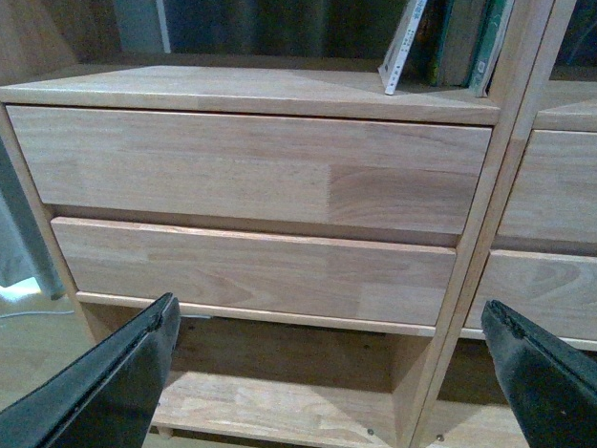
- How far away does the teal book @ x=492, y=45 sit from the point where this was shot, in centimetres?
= 39.8
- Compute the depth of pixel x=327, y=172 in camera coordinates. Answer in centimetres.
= 43.5
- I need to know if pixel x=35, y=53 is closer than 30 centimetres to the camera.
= no
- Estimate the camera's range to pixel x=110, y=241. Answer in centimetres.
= 53.3
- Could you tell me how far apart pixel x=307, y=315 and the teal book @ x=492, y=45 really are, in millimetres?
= 406
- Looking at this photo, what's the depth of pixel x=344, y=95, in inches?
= 16.6
